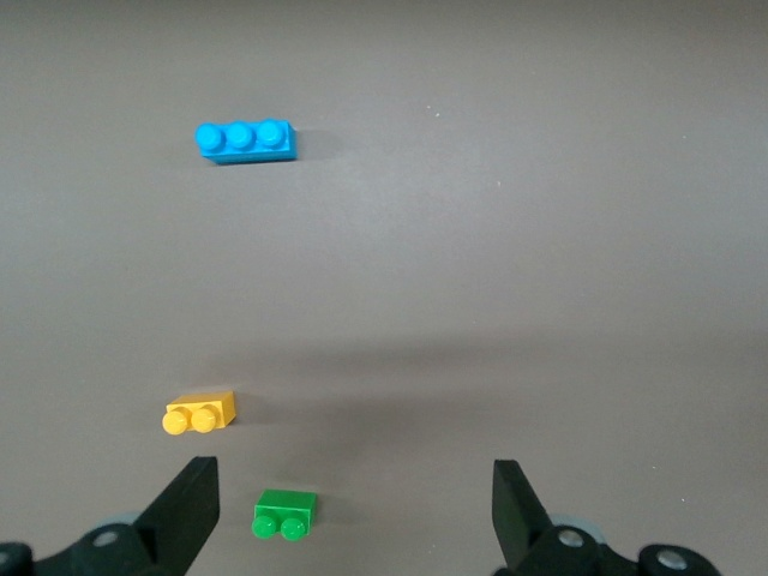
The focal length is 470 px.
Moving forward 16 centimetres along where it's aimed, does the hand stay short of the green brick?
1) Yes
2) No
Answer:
1
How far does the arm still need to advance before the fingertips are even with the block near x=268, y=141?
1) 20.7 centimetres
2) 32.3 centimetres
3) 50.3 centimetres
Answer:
2
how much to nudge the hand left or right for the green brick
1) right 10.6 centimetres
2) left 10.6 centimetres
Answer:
2
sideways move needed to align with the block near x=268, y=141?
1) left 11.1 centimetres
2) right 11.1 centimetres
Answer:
1
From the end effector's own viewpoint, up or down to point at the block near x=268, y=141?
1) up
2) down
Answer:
1
